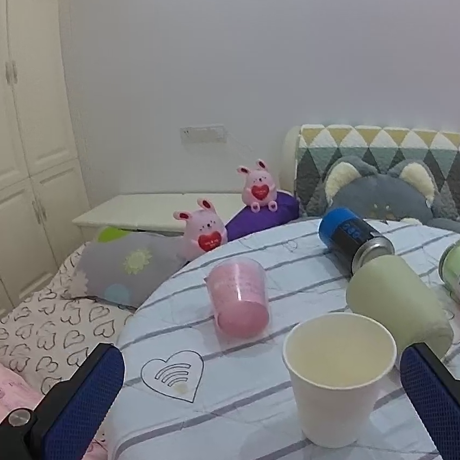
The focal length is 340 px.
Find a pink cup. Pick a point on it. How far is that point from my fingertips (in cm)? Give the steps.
Where the fingertips would meet: at (259, 336), depth ≈ 13.1 cm
Pink cup: at (235, 282), depth ≈ 33.9 cm
Ahead = object depth - fingertip depth = 33.9 - 13.1 = 20.8 cm
Right of the fingertips ≈ -2.5 cm
Down from the fingertips ≈ -0.1 cm
Distance = √(ahead² + right² + down²) = √(20.8² + (-2.5)² + (-0.1)²) = 20.9 cm
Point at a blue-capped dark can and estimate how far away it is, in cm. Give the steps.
Position in the image: (347, 233)
Edges: (335, 254), (369, 224)
Span in the image = √((369 - 335)² + (254 - 224)²) = 45 px
Actual span ≈ 5.9 cm
Depth = focal length · actual span / span in the image = 340 · 5.9 / 45 = 44.6 cm
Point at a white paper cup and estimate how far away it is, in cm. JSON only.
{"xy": [337, 356], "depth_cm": 23.7}
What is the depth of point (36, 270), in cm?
162.0
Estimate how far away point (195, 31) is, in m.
1.231
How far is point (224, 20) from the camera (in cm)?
117.1
